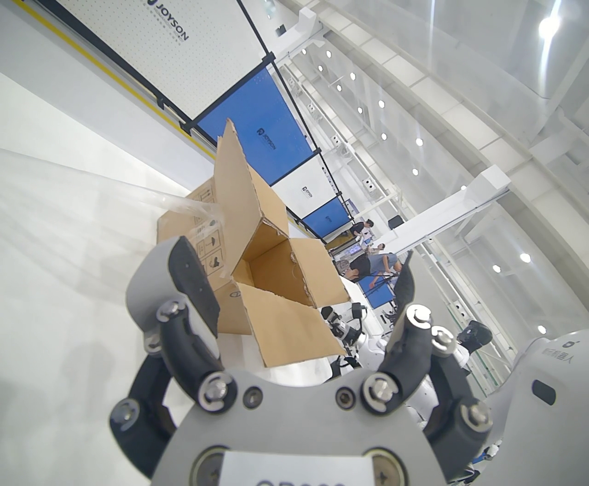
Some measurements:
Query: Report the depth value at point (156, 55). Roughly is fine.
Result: Approximately 1.7 meters.
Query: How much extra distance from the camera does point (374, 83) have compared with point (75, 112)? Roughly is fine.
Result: Approximately 5.0 meters.
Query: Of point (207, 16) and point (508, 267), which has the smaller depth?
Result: Point (207, 16).
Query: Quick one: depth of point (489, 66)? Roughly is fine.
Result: Approximately 4.0 meters.
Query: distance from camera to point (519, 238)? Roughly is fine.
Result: Approximately 4.8 meters.
